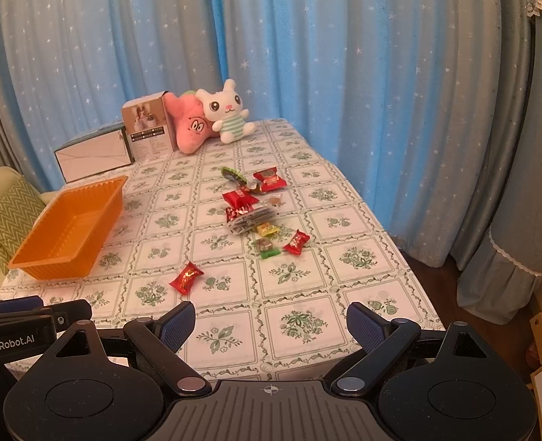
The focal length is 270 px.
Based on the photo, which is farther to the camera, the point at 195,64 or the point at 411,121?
the point at 411,121

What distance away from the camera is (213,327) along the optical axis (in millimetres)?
311

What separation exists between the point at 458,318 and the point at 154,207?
4.444 feet

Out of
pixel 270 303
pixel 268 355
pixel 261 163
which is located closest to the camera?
pixel 268 355

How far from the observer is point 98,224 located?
418mm

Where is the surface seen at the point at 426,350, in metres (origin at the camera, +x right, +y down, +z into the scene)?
(0.054, 0.044, 0.075)

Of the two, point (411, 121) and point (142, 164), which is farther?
point (411, 121)

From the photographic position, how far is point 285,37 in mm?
813

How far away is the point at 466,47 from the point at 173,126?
1.12m

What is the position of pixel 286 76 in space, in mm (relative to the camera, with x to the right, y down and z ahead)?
(58, -532, 903)

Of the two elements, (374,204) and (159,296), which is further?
(374,204)

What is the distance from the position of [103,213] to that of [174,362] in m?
0.47

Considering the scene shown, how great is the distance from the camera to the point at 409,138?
1.01 meters

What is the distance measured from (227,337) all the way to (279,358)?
0.07m

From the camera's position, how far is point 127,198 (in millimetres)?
595

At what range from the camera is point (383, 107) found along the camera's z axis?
0.90 metres

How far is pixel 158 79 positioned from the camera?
36.01 inches

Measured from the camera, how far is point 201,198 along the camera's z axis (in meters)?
0.55

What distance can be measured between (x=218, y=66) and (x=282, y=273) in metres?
0.80

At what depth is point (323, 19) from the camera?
2.479ft

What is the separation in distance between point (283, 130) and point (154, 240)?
0.56 m

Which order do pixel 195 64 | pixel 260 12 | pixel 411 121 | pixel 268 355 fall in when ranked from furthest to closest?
pixel 411 121 > pixel 195 64 > pixel 260 12 > pixel 268 355

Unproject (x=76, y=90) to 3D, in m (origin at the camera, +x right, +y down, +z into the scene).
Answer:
(-0.887, -0.621, 0.910)
